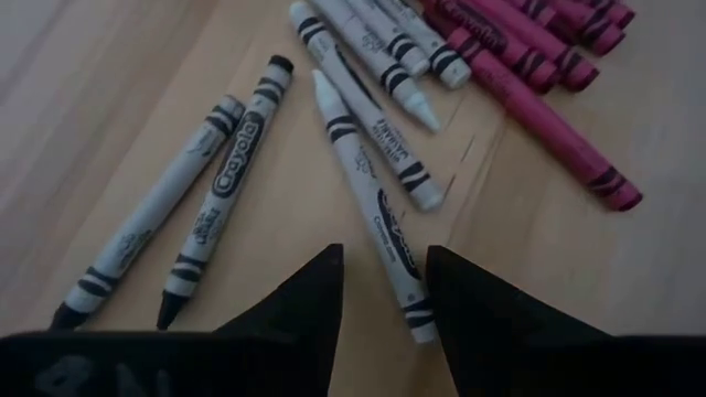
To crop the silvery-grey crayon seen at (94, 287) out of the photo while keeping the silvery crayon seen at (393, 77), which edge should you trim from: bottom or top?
Bottom.
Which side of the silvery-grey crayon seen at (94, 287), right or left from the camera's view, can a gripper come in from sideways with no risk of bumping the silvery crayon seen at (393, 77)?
Left.
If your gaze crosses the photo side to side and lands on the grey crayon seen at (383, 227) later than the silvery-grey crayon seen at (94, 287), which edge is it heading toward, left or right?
Right.
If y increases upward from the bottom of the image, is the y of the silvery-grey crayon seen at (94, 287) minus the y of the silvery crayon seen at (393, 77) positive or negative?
Negative.
